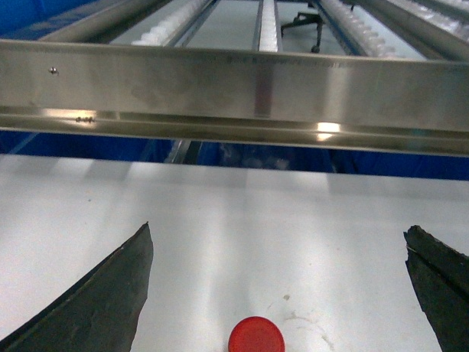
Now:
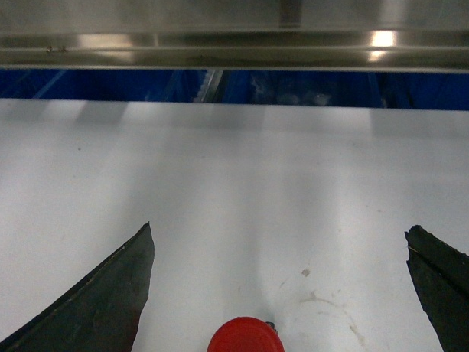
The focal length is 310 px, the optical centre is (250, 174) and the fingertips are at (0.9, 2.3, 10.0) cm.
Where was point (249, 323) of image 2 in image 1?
[257, 321]
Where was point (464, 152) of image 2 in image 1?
[395, 206]
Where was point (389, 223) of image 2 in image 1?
[346, 258]
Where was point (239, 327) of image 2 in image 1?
[249, 324]
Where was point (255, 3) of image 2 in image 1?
[239, 100]
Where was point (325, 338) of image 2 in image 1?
[304, 347]
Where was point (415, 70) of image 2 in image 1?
[357, 149]
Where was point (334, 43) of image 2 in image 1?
[296, 128]
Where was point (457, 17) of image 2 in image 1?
[379, 119]
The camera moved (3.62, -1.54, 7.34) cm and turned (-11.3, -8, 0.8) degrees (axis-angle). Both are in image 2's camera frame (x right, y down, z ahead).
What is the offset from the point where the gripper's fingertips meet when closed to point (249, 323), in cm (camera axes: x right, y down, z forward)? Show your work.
Match in image 1: (257, 321)
Lens distortion: small
With the camera's turn undone = (257, 321) rotated by (11.3, 8, -0.8) degrees = (300, 253)
Shift in y = 253 - 323 = -70 px
Pixels from centre = 253 - 174 = 79 px
Depth = (focal length * move down - pixels from centre * move ahead) / shift = (310 * (-1.54) - 79 * 7.34) / (-70) = (-477.4 - 579.86) / (-70) = -1057.26 / (-70) = 15.1 cm
Right of the camera = (x - centre x) * depth / focal length = (249 - 250) * 15.1 / 310 = 0.0 cm
Down from the camera = (y - centre y) * depth / focal length = (323 - 174) * 15.1 / 310 = 7.3 cm
From the fingertips = (right, down, depth) - fingertips = (0.0, 7.3, 15.1) - (0.9, 2.3, 10.0) = (-0.9, 5.0, 5.1) cm
Between the fingers? no
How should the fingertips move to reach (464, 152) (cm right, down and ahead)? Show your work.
Match in image 1: (395, 206)
Lens distortion: small, but the shift is too small to rely on once the turn is undone
Depth by eye: about 27.4 cm
Right of the camera: about 19.2 cm
Down from the camera: about -2.0 cm
From the fingertips = (right, down, depth) - fingertips = (19.2, -2.0, 27.4) - (0.9, 2.3, 10.0) = (18.3, -4.3, 17.4) cm
Between the fingers? no
